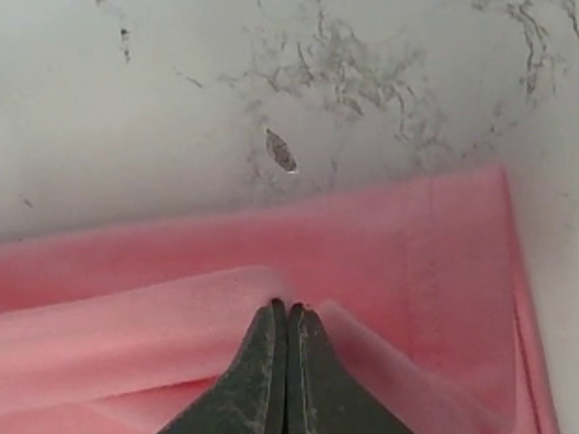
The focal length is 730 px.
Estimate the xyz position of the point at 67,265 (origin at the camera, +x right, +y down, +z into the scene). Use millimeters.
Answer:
(-66, 14, 216)

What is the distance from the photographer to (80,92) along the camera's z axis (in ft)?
0.712

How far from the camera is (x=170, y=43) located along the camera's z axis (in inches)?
8.05

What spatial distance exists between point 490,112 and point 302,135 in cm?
4.9

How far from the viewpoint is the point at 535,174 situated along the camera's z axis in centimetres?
17.8

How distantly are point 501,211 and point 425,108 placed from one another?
0.032m

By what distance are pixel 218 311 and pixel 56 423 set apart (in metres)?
0.070

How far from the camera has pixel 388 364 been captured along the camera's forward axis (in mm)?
178

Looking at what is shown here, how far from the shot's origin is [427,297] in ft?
0.611

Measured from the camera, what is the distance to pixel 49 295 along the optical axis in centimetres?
21.7

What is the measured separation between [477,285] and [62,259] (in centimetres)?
12.0

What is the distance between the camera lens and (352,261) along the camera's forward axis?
0.626 ft

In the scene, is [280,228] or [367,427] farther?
[280,228]

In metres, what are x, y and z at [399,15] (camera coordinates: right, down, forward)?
(0.028, -0.050, 0.182)

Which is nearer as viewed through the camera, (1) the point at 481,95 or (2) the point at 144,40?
(1) the point at 481,95

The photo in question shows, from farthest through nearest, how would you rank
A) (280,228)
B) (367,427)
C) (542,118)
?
(280,228)
(542,118)
(367,427)

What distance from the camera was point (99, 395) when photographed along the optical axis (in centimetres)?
20.1

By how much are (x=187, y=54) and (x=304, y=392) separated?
129 millimetres

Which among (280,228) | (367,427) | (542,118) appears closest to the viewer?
(367,427)

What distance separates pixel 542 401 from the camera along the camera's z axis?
18.5cm

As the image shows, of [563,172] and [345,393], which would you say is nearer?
[345,393]

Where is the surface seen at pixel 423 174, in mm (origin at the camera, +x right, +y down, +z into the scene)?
(35, -11, 187)
